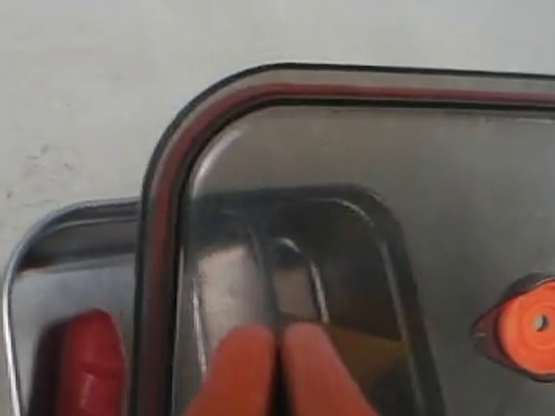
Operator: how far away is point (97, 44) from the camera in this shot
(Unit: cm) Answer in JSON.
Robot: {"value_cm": 38.6}
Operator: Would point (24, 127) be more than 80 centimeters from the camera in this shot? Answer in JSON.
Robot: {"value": false}
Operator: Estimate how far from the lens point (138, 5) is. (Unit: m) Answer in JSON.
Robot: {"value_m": 0.410}
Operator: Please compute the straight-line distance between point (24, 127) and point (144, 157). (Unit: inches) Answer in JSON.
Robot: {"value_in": 2.5}
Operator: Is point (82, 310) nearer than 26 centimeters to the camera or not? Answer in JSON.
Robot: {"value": false}
